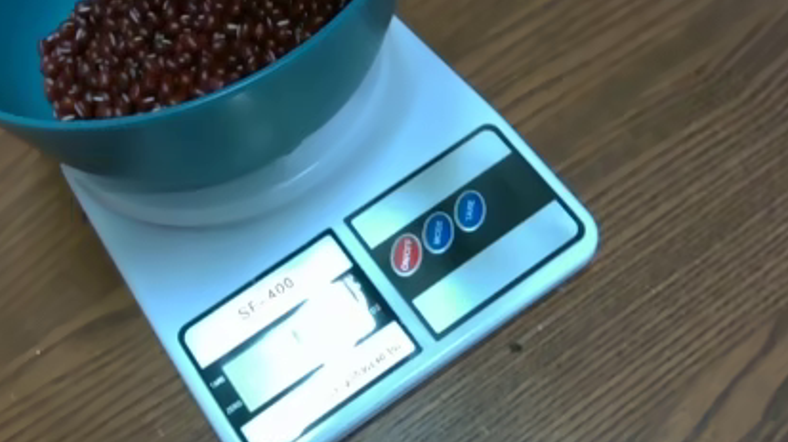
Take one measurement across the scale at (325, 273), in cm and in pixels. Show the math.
True span: about 15.2 cm
Edges: (156, 333), (501, 118)
Span in the image = sqrt((501 - 156)^2 + (333 - 118)^2) = 407 px
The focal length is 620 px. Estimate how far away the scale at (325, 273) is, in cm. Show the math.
Depth = focal length * true span / span in the image = 620 * 15.2 / 407 = 23.2 cm
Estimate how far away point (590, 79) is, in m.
0.261
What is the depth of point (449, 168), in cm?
23.1
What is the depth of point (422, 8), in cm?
28.9
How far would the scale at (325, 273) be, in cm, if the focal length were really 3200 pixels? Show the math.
Depth = focal length * true span / span in the image = 3200 * 15.2 / 407 = 119.5 cm
